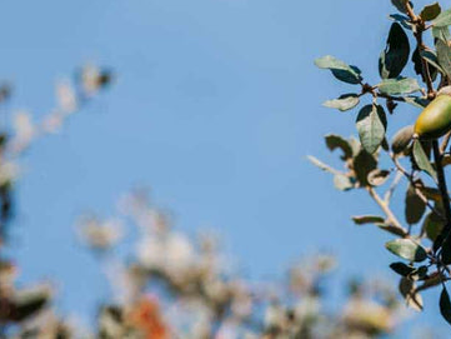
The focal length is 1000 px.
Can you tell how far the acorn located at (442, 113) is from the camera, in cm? 39.9 centimeters.
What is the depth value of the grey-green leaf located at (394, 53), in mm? About 426 millimeters.
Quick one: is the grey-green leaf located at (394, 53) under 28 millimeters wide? Yep
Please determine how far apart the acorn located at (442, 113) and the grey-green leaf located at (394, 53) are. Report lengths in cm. 4.1 centimeters or so.
